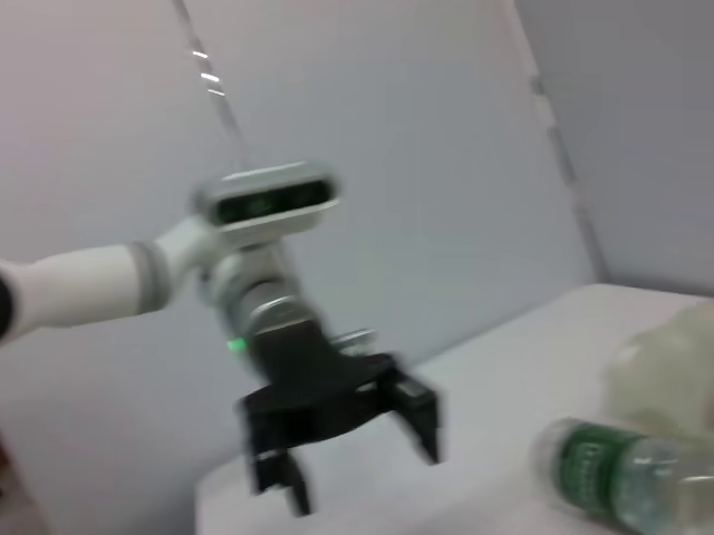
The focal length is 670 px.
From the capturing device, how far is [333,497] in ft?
2.152

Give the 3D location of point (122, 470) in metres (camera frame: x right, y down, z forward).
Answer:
(-0.305, 0.255, 0.860)

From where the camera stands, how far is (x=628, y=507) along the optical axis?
412 millimetres

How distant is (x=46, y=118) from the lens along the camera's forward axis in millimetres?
801

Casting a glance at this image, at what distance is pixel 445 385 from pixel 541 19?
18.50 inches

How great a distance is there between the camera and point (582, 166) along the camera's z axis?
2.966ft

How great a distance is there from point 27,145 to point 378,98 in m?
0.429

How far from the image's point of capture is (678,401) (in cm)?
54.0

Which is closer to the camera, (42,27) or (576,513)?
(576,513)

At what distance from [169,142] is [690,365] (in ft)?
2.042

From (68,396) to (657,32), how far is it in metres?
0.777

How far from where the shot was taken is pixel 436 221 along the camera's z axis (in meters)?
0.920

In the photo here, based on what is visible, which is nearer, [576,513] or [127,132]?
[576,513]

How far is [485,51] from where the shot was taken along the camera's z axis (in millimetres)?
906

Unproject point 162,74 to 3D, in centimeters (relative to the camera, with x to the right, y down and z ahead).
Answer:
(-24.5, -23.7, 82.6)

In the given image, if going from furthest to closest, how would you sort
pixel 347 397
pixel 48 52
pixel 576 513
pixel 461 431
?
pixel 48 52, pixel 461 431, pixel 576 513, pixel 347 397

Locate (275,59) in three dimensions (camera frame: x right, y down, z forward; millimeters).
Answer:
(-112, -264, 854)

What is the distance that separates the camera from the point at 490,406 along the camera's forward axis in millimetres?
710

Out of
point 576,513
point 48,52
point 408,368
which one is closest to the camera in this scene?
point 576,513

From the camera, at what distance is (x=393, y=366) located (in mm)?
430

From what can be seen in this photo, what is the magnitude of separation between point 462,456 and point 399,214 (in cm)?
37.5

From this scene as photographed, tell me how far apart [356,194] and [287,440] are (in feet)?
1.750

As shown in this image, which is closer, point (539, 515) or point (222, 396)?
point (539, 515)
